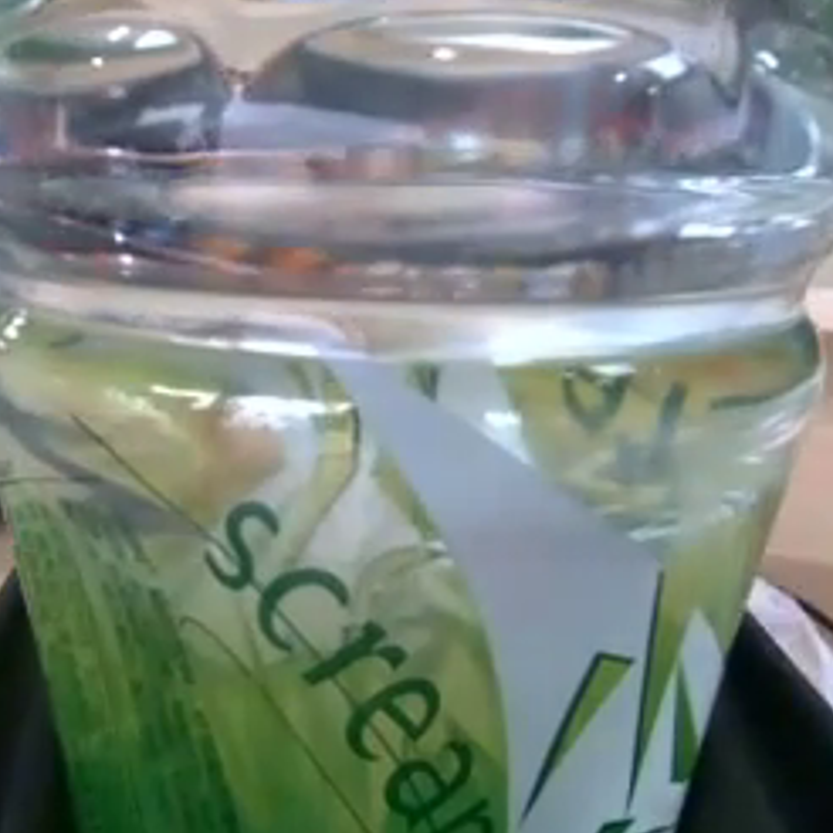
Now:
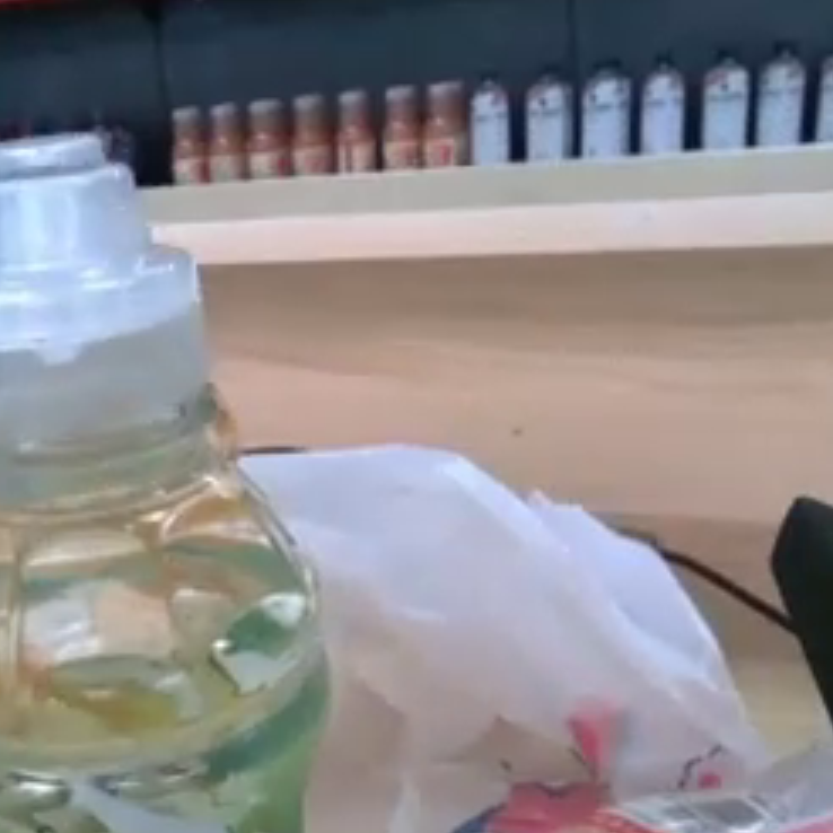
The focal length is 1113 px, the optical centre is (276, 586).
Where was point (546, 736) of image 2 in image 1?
hidden
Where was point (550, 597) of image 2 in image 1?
hidden
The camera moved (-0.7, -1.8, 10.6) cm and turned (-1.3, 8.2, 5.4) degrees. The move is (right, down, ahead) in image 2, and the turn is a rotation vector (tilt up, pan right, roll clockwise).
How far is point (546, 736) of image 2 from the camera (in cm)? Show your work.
Same point in image 1: hidden, so can't triangulate
Estimated depth ≈ 38.7 cm
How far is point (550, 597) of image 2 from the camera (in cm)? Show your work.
Same point in image 1: hidden, so can't triangulate
Estimated depth ≈ 38.1 cm
